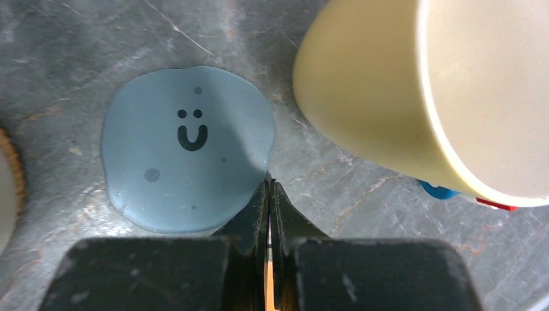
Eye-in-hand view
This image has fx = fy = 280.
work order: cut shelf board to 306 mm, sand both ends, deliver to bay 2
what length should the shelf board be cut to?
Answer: 306 mm
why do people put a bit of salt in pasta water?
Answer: it seasons the pasta while it cooks so it tastes less bland.
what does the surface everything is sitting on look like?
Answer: it's dark grey with lighter, brownish speckles and blotches.
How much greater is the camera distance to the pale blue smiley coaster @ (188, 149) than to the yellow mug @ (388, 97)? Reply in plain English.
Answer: It's 7.5 cm deeper.
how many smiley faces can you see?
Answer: just one
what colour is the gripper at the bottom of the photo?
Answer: the gripper is black.
